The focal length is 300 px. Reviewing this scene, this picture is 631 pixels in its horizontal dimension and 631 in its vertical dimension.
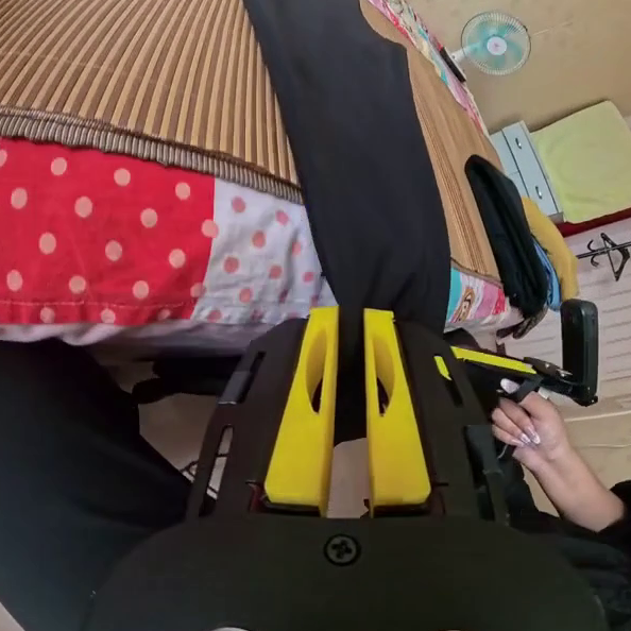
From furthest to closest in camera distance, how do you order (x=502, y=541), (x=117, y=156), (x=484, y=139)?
1. (x=484, y=139)
2. (x=117, y=156)
3. (x=502, y=541)

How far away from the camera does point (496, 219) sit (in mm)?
569

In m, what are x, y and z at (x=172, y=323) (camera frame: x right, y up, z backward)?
(-0.077, -0.004, -0.153)

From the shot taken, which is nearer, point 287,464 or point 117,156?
point 287,464

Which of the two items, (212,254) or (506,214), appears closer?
(212,254)

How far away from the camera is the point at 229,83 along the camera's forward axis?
157mm

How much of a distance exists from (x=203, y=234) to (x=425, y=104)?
2.121ft

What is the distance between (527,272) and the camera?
0.571m

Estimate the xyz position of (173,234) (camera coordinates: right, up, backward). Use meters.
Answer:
(-0.066, 0.037, -0.128)

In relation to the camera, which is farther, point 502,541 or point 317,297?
point 317,297

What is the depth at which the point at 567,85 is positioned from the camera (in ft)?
4.245

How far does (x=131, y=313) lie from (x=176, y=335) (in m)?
0.040

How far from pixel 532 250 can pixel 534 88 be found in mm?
2029

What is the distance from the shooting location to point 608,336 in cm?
171.3

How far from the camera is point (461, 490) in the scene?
57mm

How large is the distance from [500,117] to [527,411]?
2.602 meters

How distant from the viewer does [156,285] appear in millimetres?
130

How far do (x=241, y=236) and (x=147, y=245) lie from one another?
0.049 meters

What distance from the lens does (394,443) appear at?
0.231 ft

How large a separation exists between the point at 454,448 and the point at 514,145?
2691 mm

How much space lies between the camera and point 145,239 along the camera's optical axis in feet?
0.396

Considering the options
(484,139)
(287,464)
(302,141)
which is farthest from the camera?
(484,139)

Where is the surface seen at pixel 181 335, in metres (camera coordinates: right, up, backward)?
(-0.079, -0.011, -0.169)
